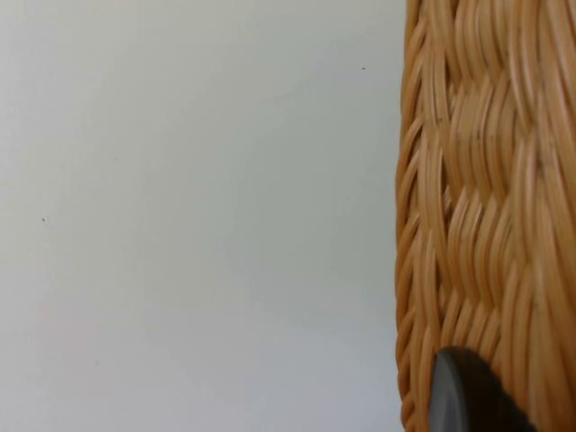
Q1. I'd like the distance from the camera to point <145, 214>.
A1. I'd say 9.9 inches.

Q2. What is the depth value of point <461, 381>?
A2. Close to 3.9 inches.

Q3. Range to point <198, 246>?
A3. I'd estimate 10.2 inches.

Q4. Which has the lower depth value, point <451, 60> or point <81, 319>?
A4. Point <451, 60> is the nearer one.

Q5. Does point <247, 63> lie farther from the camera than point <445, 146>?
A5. yes

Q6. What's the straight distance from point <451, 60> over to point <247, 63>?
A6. Approximately 6.8 inches.

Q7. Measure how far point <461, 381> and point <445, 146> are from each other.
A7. I'd say 1.8 inches.

